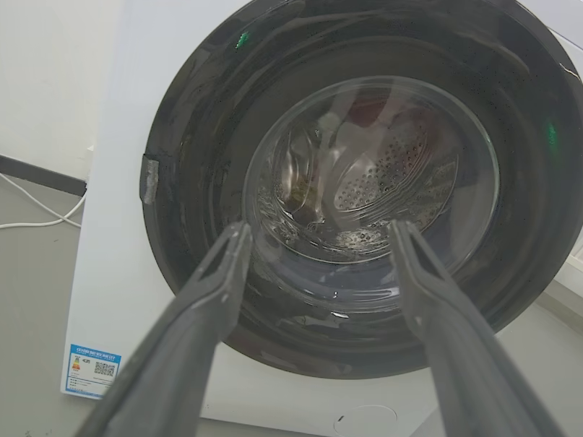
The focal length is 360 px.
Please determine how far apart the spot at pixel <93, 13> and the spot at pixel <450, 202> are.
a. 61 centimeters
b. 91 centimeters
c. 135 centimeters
b.
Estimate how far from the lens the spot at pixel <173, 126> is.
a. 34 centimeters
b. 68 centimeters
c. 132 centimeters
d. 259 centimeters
a.
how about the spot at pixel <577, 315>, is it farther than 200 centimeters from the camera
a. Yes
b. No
b.
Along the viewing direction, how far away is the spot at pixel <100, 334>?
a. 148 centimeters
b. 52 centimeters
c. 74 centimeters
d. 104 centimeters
b.
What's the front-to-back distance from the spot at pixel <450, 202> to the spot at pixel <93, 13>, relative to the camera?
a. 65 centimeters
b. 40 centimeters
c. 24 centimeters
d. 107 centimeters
b.
